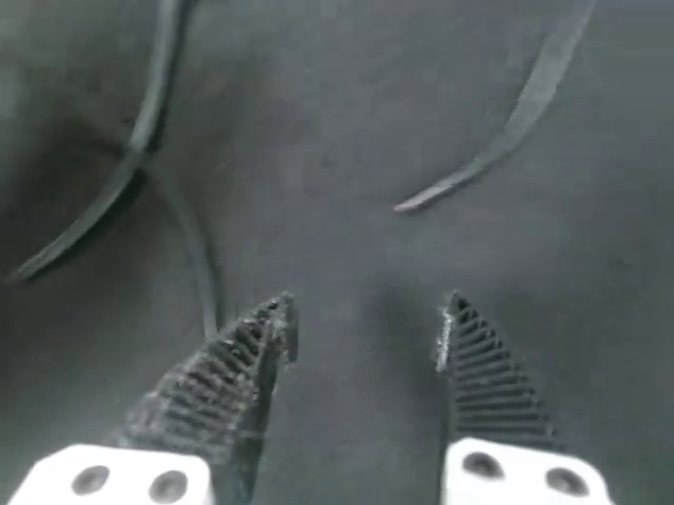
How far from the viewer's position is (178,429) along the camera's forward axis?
8.4cm

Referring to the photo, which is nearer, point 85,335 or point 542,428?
point 542,428

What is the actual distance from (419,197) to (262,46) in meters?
0.076

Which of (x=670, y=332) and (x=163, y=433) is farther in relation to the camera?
(x=670, y=332)

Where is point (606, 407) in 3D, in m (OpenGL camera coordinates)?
(0.102, -0.060, -0.178)

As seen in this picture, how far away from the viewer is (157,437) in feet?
0.268

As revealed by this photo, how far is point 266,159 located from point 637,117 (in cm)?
13.5

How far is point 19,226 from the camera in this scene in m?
0.165

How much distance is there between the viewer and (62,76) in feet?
0.538

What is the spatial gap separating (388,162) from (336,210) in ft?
0.083

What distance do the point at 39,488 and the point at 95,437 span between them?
0.112 m

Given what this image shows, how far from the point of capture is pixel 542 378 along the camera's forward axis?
0.176m

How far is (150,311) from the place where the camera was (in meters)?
0.168

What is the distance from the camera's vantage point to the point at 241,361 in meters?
0.102

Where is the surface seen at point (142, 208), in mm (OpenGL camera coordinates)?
(-65, 13, -167)

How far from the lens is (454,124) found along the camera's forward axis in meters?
0.171

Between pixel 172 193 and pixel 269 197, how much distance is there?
0.033 meters

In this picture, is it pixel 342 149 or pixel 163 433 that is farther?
pixel 342 149

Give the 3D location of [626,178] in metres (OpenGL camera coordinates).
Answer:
(0.107, 0.025, -0.174)

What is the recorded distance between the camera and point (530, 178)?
0.567 ft
